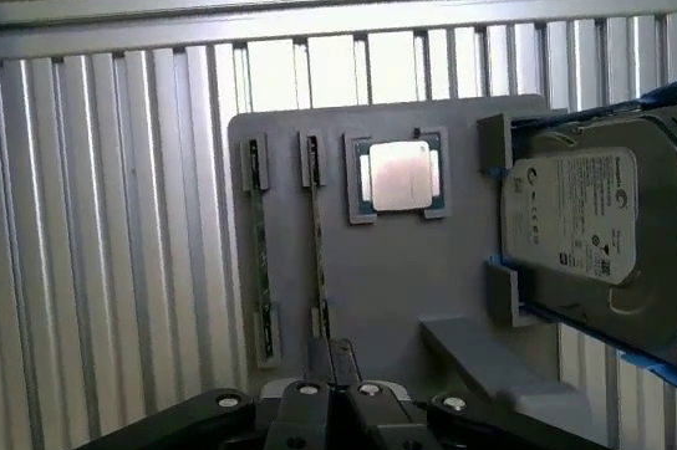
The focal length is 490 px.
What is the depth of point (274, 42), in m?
0.321
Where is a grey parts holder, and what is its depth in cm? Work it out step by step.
Position in the image: (393, 271)
Opposite edges: (239, 261), (498, 243)
Span in the image = √((498 − 239)² + (261 − 243)²) = 260 px
Real span ≈ 17.2 cm
Depth = focal length × real span / span in the image = 490 × 17.2 / 260 = 32.4 cm
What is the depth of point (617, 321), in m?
0.213
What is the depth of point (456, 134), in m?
0.317
